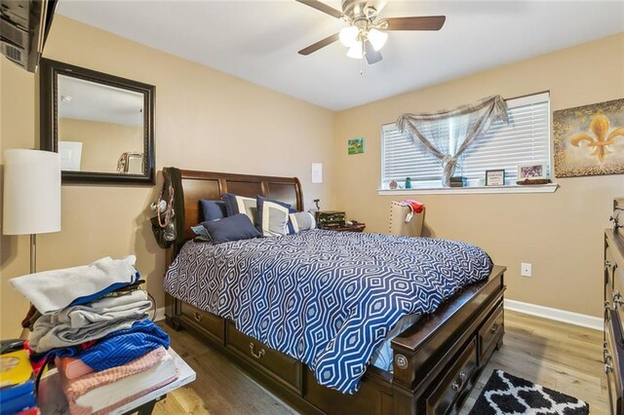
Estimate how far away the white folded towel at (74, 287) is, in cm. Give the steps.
Edges: (12, 287), (136, 259)
True size ~ 35.9 cm
Apparent size = sqrt((136 - 12)**2 + (287 - 259)**2) = 127 px
Focal length ~ 280 px
Depth = focal length * true size / apparent size = 280 * 35.9 / 127 = 79.1 cm
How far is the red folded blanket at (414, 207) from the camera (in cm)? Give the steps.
Edges: (408, 199), (420, 213)
True size ~ 22.3 cm
Apparent size = sqrt((420 - 408)**2 + (213 - 199)**2) = 18 px
Depth = focal length * true size / apparent size = 280 * 22.3 / 18 = 346.9 cm
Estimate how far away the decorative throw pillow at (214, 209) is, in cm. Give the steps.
Edges: (199, 210), (226, 210)
True size ~ 25.5 cm
Apparent size = 226 - 199 = 27 px
Depth = focal length * true size / apparent size = 280 * 25.5 / 27 = 264.4 cm
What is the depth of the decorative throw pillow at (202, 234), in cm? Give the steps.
Edges: (198, 224), (204, 241)
True size ~ 16.0 cm
Apparent size = sqrt((204 - 198)**2 + (241 - 224)**2) = 18 px
Depth = focal length * true size / apparent size = 280 * 16.0 / 18 = 248.9 cm
